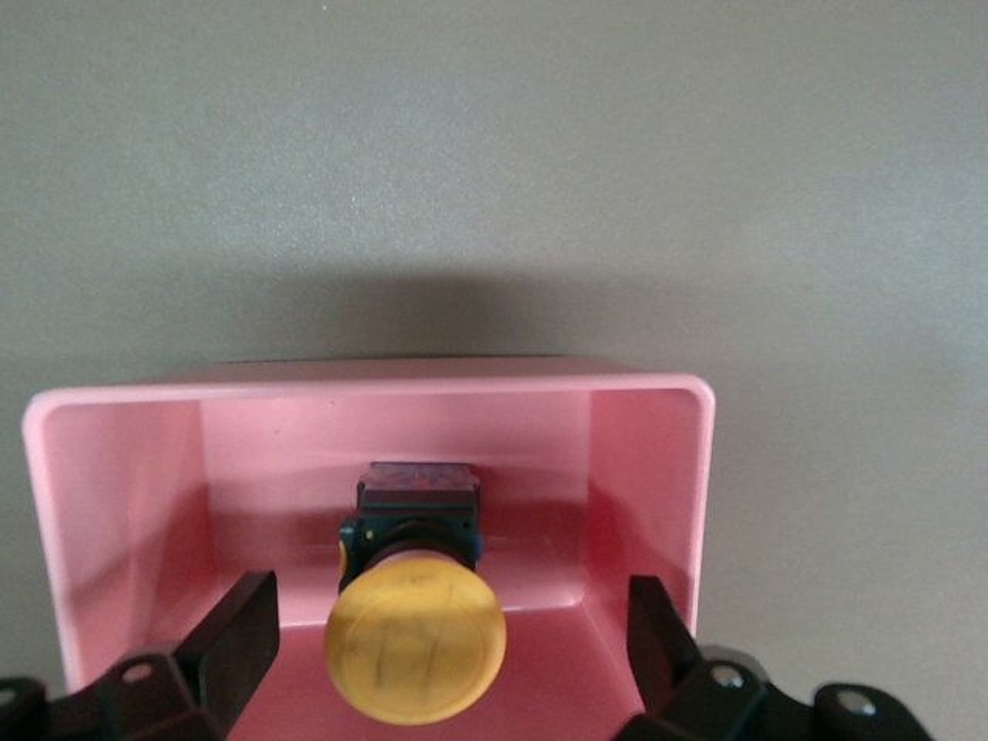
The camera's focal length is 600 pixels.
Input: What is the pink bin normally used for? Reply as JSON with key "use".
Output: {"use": "holding or storing items"}
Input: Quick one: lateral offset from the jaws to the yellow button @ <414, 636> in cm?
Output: left 0.7 cm
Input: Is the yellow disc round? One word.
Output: Yes
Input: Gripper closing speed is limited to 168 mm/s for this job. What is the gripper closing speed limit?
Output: 168 mm/s
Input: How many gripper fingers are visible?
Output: Two fingers
